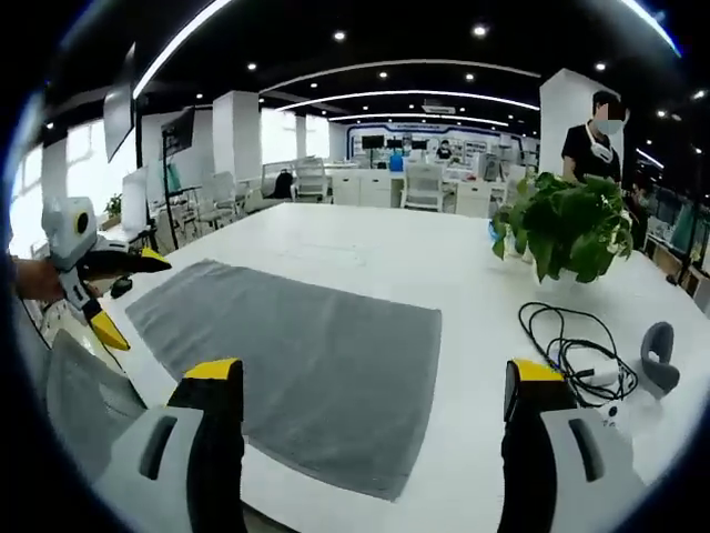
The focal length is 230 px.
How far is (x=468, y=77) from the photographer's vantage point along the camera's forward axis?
10.490ft

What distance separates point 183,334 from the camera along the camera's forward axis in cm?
33.4

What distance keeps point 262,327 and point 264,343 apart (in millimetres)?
45

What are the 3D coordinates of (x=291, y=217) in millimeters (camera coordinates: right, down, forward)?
(-358, -194, 1059)

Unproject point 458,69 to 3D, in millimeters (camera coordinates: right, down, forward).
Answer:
(1669, -3434, 2986)

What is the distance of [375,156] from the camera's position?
19.371 ft

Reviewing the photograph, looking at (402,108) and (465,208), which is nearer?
(465,208)

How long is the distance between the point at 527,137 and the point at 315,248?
734.3 cm

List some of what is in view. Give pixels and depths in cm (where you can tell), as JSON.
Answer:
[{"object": "towel", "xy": [300, 344], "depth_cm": 35.1}, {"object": "mesh chair", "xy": [78, 389]}, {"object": "black coiled cable", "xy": [566, 344]}, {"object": "potted plant", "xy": [566, 222], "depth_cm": 33.1}]

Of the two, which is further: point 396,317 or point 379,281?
point 379,281

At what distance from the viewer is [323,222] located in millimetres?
957

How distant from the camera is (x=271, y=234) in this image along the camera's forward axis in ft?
2.715

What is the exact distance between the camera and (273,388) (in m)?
0.269

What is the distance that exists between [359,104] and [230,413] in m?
7.062

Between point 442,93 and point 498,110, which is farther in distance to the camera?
point 498,110

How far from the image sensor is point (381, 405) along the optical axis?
25.3cm

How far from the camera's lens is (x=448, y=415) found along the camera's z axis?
23.2 cm

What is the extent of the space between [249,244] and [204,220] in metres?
2.600
